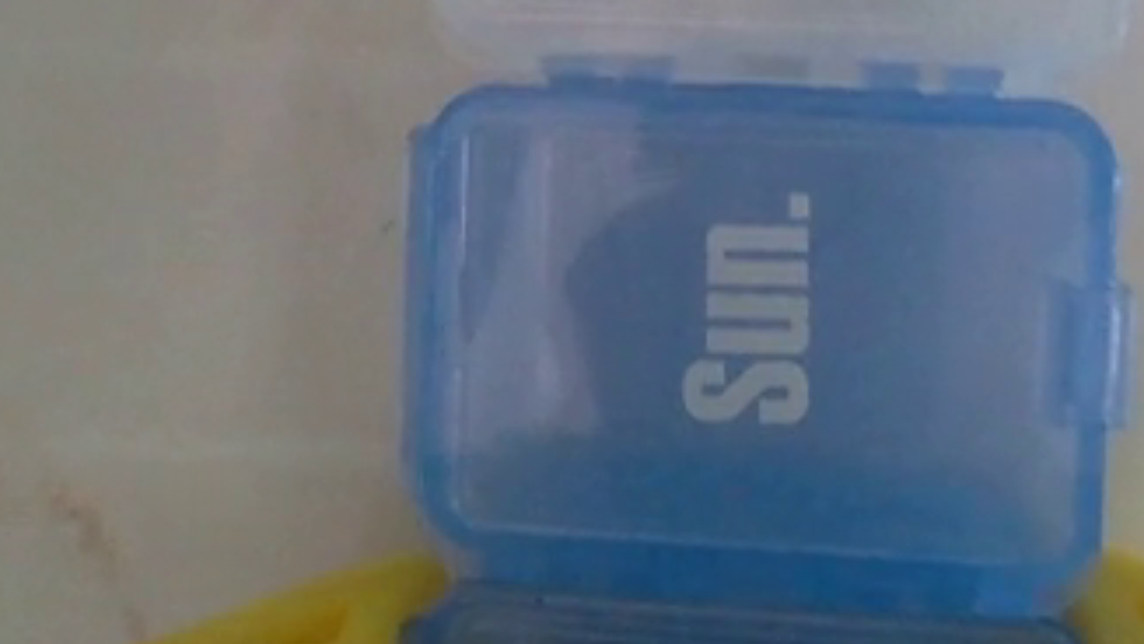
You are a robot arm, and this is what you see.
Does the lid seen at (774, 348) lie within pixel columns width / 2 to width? yes
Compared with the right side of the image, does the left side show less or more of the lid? less
